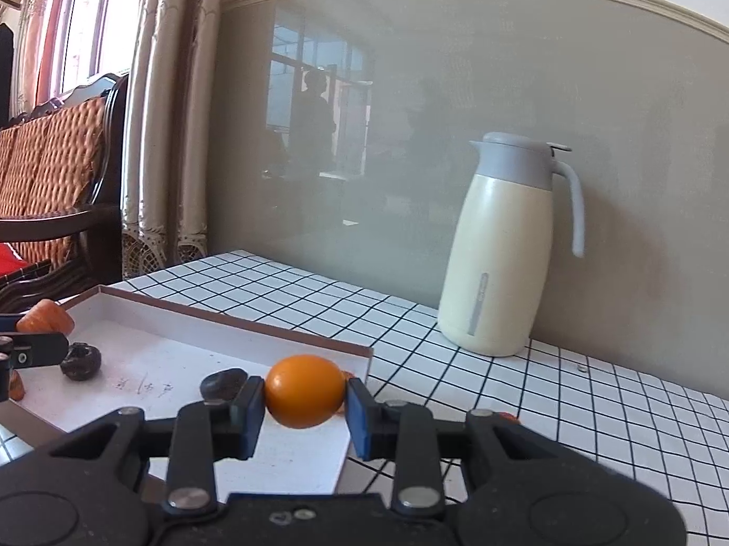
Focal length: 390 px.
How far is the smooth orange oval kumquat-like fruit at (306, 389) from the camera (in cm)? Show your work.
Real size ~ 2.7 cm
Edge pixels: (306, 354), (306, 428)
Apparent size = 428 - 354 = 74 px
Depth = focal length * real size / apparent size = 390 * 2.7 / 74 = 14.2 cm
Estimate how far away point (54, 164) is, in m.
0.958
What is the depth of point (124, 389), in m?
0.333
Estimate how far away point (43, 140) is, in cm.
107.2
